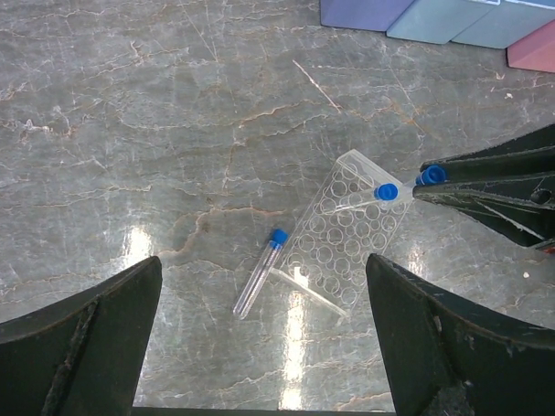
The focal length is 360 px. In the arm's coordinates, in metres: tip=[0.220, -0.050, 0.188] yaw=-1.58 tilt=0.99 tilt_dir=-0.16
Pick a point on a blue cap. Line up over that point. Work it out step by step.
Blue cap: pixel (385, 192)
Going straight down, the gripper lands at: (223, 260)
Offset right in the picture ≈ 0.114 m
Offset up in the picture ≈ 0.050 m
Picture right, in the arm's axes = (cos(yaw), sin(yaw)) = (cos(-1.58), sin(-1.58)) = (-0.009, -1.000)
Picture up, in the arm's axes = (-sin(yaw), cos(yaw)) = (1.000, -0.009)
Move = offset right * picture right + offset up * picture up = 0.114 * (-0.009, -1.000) + 0.050 * (1.000, -0.009) = (0.049, -0.114) m
Target = tip + move = (0.220, -0.050) + (0.049, -0.114) = (0.269, -0.164) m
Distance to move = sqrt(0.049^2 + (-0.114)^2) = 0.124 m
Lined up already (within 0.02 m)? 0.124 >= 0.02, so no
